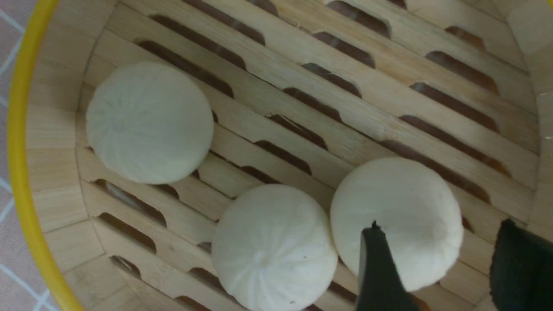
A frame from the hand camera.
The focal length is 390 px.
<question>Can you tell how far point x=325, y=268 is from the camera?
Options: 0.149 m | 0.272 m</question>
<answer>0.149 m</answer>
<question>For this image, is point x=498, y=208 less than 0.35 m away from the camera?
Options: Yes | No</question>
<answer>Yes</answer>
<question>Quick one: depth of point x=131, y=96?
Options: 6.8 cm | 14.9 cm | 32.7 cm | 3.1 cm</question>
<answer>14.9 cm</answer>
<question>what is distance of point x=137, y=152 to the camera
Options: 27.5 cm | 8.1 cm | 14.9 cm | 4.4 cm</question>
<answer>14.9 cm</answer>
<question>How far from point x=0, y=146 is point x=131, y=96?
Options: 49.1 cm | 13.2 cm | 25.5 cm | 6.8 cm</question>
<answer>13.2 cm</answer>
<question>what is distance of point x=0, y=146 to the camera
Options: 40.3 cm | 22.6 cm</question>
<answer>22.6 cm</answer>
